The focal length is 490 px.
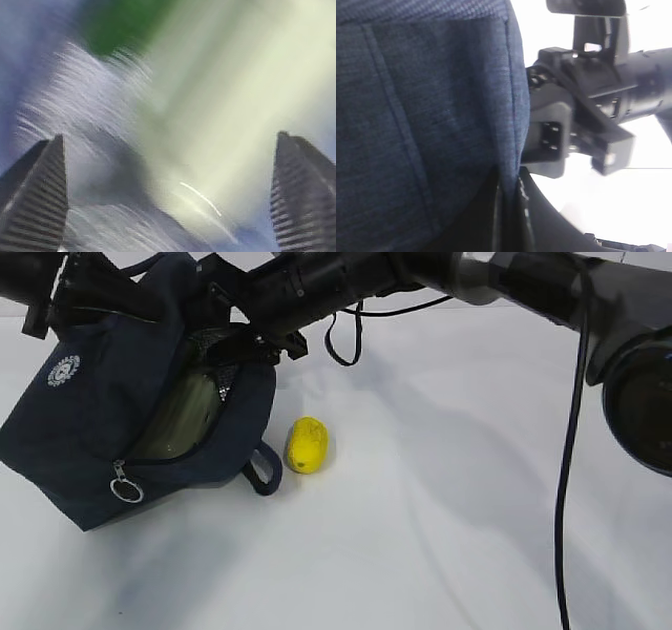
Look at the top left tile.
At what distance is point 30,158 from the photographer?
4.11 inches

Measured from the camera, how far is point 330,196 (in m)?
0.090

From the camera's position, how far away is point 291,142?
0.112 meters

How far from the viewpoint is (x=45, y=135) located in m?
0.252

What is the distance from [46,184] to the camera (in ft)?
0.341

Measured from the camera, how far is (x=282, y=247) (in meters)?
0.116
